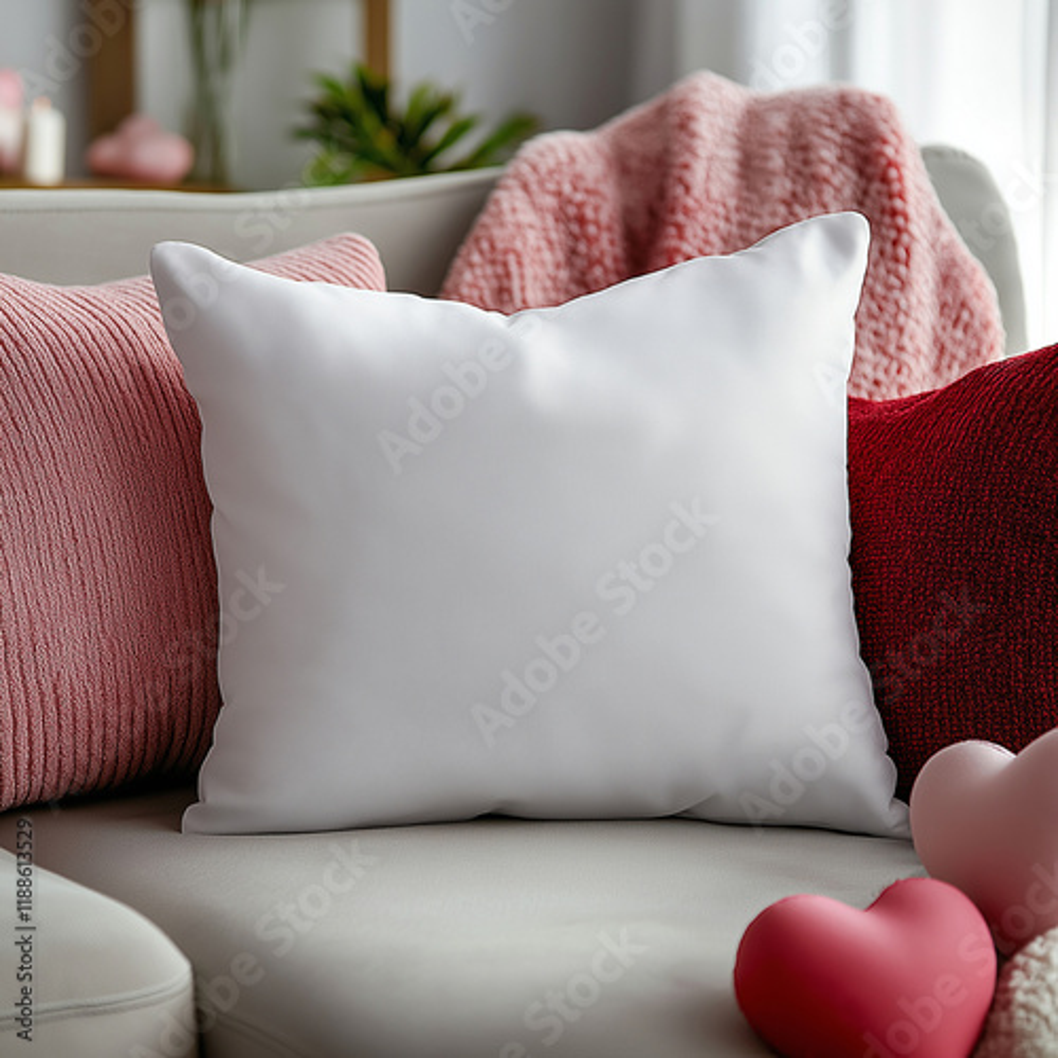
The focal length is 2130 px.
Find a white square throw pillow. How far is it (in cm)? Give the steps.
Pixel: (534, 544)
Edges: (216, 532), (845, 563)
Apparent size = √((845 - 216)² + (563 - 532)²) = 630 px
Actual size ≈ 40.6 cm
Depth = focal length · actual size / apparent size = 2130 · 40.6 / 630 = 137.3 cm
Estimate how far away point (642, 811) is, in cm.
138.5
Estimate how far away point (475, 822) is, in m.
1.39
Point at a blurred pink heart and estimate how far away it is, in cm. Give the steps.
Pixel: (142, 153)
Edges: (89, 149), (193, 157)
Apparent size = √((193 - 89)² + (157 - 149)²) = 104 px
Actual size ≈ 12.4 cm
Depth = focal length · actual size / apparent size = 2130 · 12.4 / 104 = 254.0 cm
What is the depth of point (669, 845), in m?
1.37
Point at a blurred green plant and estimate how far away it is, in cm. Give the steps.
Pixel: (396, 132)
Edges: (299, 128), (534, 132)
Apparent size = √((534 - 299)² + (132 - 128)²) = 235 px
Actual size ≈ 28.8 cm
Depth = focal length · actual size / apparent size = 2130 · 28.8 / 235 = 261.0 cm
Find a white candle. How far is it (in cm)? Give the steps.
Pixel: (45, 144)
Edges: (43, 98), (43, 185)
Apparent size = 185 - 98 = 87 px
Actual size ≈ 9.9 cm
Depth = focal length · actual size / apparent size = 2130 · 9.9 / 87 = 242.4 cm
